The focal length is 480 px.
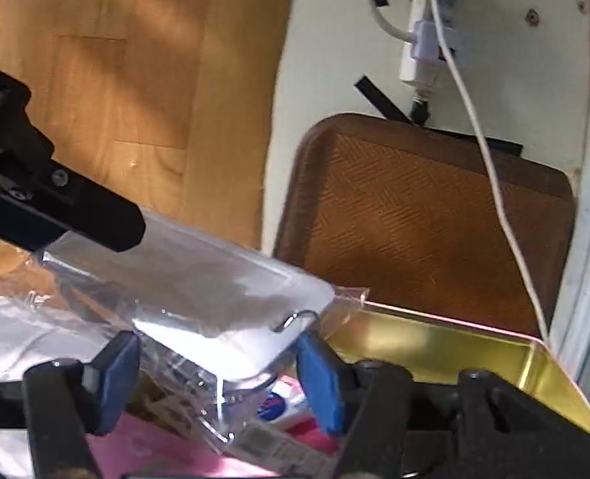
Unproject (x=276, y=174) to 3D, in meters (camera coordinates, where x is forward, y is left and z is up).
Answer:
(0.547, 0.021, 0.073)

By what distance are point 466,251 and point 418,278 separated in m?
0.07

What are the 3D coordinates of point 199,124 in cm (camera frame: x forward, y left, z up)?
(53.1, 10.6, 13.0)

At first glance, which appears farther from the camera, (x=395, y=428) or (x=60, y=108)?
(x=60, y=108)

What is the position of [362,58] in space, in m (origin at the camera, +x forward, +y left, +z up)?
(0.530, -0.082, 0.206)

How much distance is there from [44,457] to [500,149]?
0.59m

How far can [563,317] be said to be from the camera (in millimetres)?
568

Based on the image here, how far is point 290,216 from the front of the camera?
0.54m

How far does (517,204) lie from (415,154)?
5.71 inches

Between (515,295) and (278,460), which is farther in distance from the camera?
(515,295)

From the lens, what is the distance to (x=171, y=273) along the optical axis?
158 mm

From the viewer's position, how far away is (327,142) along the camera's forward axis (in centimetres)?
52.1

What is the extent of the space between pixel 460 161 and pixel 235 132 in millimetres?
260

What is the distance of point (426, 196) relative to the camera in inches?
21.00

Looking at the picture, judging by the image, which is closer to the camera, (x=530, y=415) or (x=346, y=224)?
(x=530, y=415)

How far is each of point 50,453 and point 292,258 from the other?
489 millimetres

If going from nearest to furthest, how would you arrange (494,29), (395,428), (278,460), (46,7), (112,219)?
(395,428) → (112,219) → (278,460) → (46,7) → (494,29)

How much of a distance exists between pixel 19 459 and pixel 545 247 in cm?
59.2

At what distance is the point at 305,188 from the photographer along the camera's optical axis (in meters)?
0.53

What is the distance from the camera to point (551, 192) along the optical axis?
547 millimetres

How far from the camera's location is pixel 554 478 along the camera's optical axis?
0.06 m

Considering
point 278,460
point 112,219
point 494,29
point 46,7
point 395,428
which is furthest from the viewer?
point 494,29

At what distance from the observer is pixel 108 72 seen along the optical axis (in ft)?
1.67
